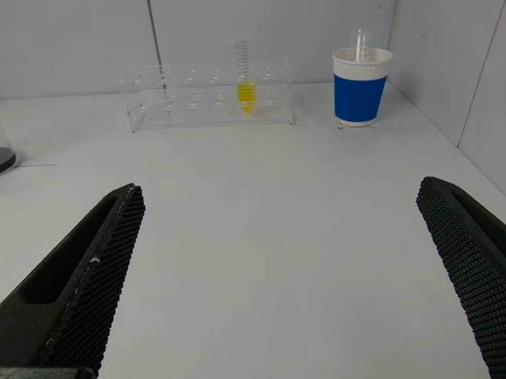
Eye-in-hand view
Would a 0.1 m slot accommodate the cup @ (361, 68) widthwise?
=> yes
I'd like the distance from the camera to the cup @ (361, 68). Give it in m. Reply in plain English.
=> Somewhere near 0.455 m.
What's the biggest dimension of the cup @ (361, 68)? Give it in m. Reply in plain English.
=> Roughly 0.106 m.
